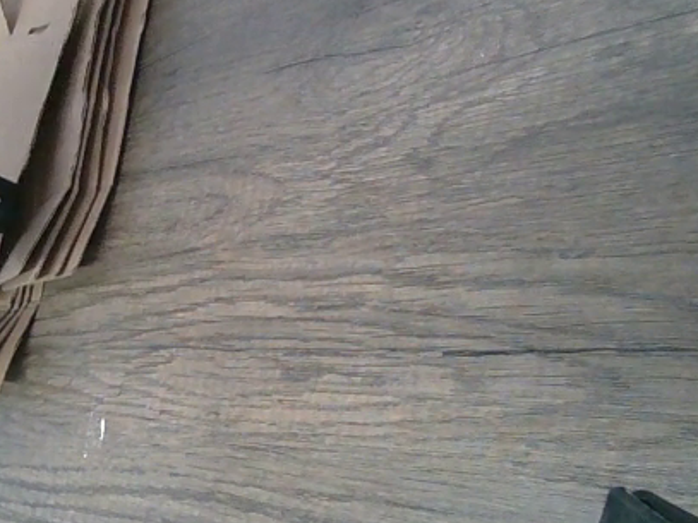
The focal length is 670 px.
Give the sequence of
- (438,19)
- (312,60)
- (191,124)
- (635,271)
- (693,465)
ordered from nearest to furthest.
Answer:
(693,465) → (635,271) → (438,19) → (312,60) → (191,124)

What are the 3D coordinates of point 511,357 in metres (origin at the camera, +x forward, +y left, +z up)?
(0.227, -0.053, -0.032)

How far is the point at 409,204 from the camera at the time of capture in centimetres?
26.7

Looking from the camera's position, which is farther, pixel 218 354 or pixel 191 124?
pixel 191 124

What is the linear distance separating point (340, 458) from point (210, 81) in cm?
21.6

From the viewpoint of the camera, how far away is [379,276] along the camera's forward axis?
0.866ft

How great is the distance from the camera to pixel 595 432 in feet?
0.68

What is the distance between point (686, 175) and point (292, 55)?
189 mm

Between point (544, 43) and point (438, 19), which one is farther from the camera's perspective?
point (438, 19)

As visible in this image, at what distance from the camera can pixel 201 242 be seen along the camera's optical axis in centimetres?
32.7

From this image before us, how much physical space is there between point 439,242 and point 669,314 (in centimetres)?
8.1

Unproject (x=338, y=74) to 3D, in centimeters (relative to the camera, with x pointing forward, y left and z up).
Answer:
(30.9, 0.5, 8.5)

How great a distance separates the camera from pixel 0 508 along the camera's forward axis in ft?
1.16

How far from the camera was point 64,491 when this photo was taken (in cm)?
33.0

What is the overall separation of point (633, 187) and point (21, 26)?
458 millimetres

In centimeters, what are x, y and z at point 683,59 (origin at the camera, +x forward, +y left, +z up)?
(22.6, -10.6, 6.4)

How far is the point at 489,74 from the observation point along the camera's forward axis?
0.868 ft

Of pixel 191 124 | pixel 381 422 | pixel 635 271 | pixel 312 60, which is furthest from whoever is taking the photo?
pixel 191 124

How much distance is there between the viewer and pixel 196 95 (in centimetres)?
36.3

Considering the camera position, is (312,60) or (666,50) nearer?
(666,50)

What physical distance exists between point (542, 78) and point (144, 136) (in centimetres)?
22.7

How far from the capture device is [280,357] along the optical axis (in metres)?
0.28
